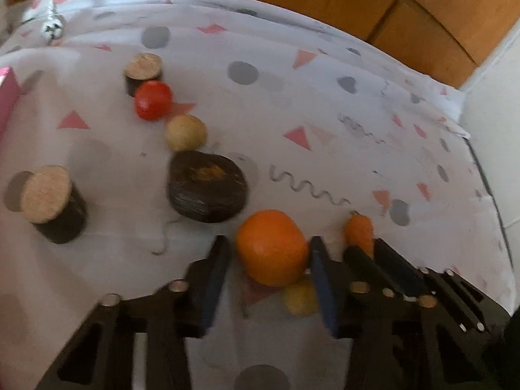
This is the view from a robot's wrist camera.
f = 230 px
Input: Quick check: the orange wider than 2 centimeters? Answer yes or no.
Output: Yes.
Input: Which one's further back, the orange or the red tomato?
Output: red tomato
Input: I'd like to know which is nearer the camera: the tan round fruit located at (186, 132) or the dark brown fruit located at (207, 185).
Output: dark brown fruit
